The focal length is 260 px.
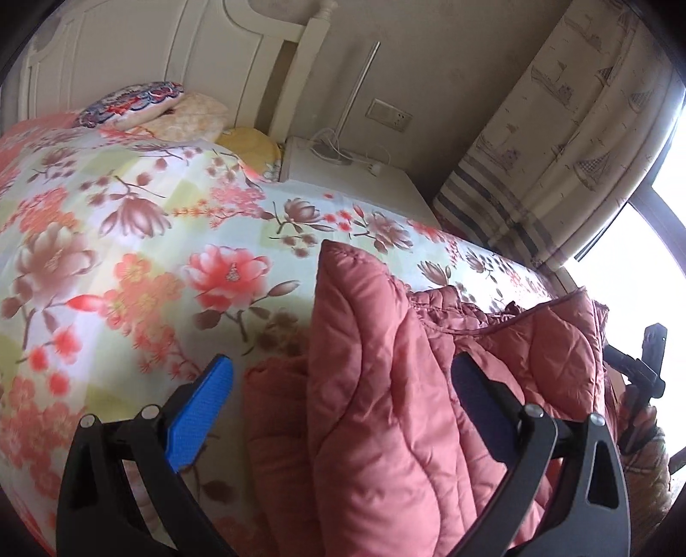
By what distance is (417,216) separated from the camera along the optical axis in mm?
803

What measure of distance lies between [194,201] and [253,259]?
0.308 ft

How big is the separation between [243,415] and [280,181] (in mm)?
632

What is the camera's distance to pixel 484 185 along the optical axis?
0.79 m

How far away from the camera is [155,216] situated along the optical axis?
0.19 m

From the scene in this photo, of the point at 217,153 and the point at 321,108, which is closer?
the point at 217,153

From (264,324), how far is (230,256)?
0.255ft

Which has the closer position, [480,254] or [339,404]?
[339,404]

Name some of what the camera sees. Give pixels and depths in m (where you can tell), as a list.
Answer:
- white headboard [171, 51]
- flower-print bed sheet [128, 239]: 0.161 m
- white bedside table [343, 171]: 0.813 m
- pink quilted jacket [386, 377]

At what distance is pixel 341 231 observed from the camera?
32.5cm

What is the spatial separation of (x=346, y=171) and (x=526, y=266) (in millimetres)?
641

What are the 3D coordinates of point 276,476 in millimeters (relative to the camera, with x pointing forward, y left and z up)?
(106, 33, -100)

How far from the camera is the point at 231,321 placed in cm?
19.5

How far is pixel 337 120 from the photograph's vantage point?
86.5 cm

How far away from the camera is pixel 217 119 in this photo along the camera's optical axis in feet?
2.14

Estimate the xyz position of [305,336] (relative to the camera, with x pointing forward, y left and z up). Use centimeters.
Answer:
(21.4, 3.0, -4.4)

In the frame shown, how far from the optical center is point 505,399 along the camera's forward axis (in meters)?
0.07
